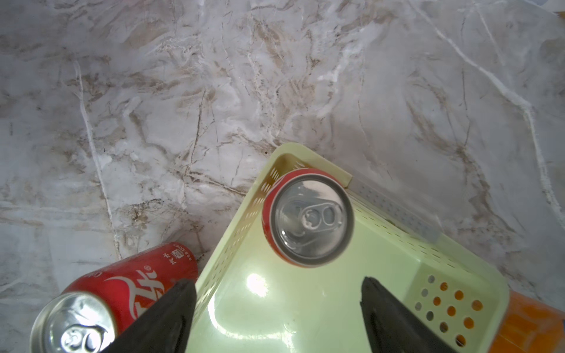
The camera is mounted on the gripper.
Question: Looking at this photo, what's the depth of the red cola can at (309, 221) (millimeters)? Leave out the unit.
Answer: 128

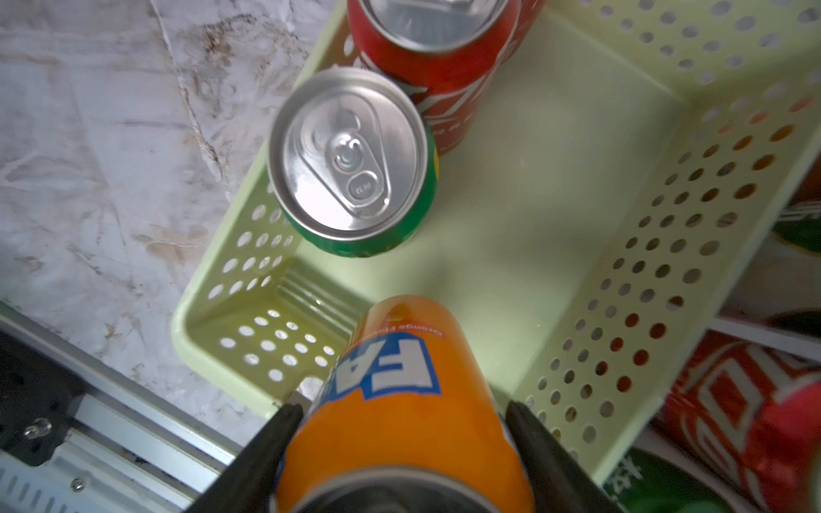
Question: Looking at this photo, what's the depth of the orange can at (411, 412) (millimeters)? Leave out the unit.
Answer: 61

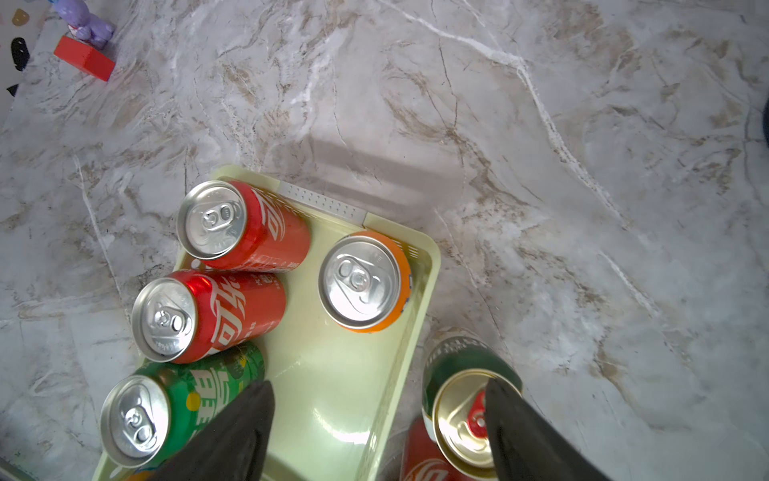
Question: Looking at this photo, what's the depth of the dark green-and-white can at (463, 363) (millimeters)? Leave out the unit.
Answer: 166

